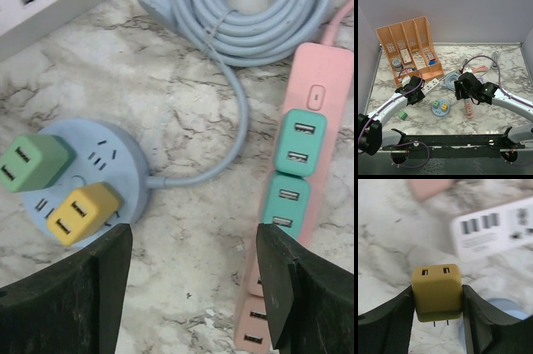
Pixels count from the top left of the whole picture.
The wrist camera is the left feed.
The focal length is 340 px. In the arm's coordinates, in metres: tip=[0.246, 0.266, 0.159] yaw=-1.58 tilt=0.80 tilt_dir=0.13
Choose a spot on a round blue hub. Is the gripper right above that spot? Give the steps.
Round blue hub: pixel (112, 167)
Spot straight below the gripper: (225, 195)
Error right in the picture: about -0.089 m
Error up in the picture: about 0.025 m
Picture right, in the arm's axes = (cos(yaw), sin(yaw)) = (cos(-1.58), sin(-1.58)) = (-0.009, -1.000)
Picture up, in the arm's axes = (-sin(yaw), cos(yaw)) = (1.000, -0.009)
Move = error right * picture right + error up * picture up = -0.089 * (-0.009, -1.000) + 0.025 * (1.000, -0.009) = (0.026, 0.089) m
Target = tip + move = (0.246, 0.266) + (0.026, 0.089) = (0.272, 0.355) m
Distance to move = sqrt(0.026^2 + 0.089^2) = 0.093 m
Lined up (within 0.02 m)? 0.093 >= 0.02, so no
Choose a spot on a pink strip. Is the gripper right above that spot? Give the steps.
Pink strip: pixel (321, 85)
Spot straight below the gripper: (225, 195)
Error right in the picture: about 0.073 m
Error up in the picture: about 0.085 m
Picture right, in the arm's axes = (cos(yaw), sin(yaw)) = (cos(-1.58), sin(-1.58)) = (-0.009, -1.000)
Picture up, in the arm's axes = (-sin(yaw), cos(yaw)) = (1.000, -0.009)
Move = error right * picture right + error up * picture up = 0.073 * (-0.009, -1.000) + 0.085 * (1.000, -0.009) = (0.084, -0.074) m
Target = tip + move = (0.246, 0.266) + (0.084, -0.074) = (0.330, 0.192) m
Distance to move = sqrt(0.084^2 + (-0.074)^2) = 0.112 m
Lined up (within 0.02 m)? 0.112 >= 0.02, so no
